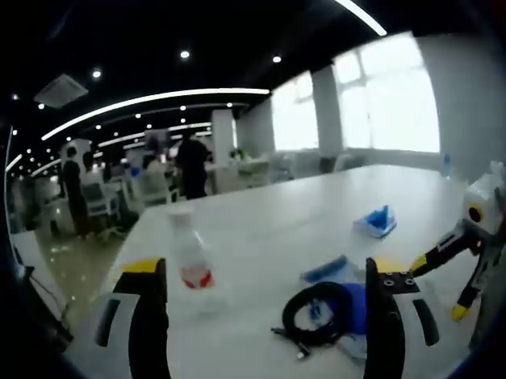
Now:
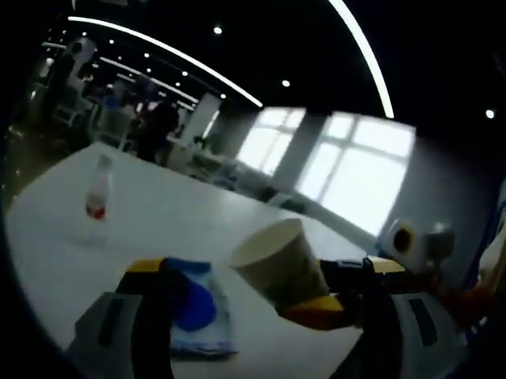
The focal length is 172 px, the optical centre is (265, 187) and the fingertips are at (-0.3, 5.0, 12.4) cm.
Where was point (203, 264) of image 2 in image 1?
[339, 260]
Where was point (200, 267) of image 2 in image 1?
[337, 265]
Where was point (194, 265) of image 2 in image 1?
[330, 267]
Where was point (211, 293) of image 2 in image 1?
[363, 284]
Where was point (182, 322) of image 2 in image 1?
[358, 330]
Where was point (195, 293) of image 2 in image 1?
[353, 292]
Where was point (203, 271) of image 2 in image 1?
[341, 267]
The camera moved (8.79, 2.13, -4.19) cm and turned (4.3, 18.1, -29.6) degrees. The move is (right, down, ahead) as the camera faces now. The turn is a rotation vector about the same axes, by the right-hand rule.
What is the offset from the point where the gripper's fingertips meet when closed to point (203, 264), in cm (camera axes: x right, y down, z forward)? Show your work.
In image 1: (339, 260)
Lens distortion: too large to triangulate
Depth ≈ 32.3 cm
Right of the camera ≈ -13.1 cm
Down from the camera ≈ 16.6 cm
From the fingertips = (right, down, depth) − fingertips = (-13.1, 16.6, 32.3) − (-0.3, 5.0, 12.4) = (-12.8, 11.6, 19.9) cm
If I closed now, would that point be between the fingertips? no
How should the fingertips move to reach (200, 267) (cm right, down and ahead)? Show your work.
In image 1: (337, 265)
Lens distortion: too large to triangulate
Depth ≈ 31.7 cm
Right of the camera ≈ -13.7 cm
Down from the camera ≈ 17.0 cm
From the fingertips = (right, down, depth) − fingertips = (-13.7, 17.0, 31.7) − (-0.3, 5.0, 12.4) = (-13.4, 12.0, 19.3) cm
If I closed now, would that point be between the fingertips? no
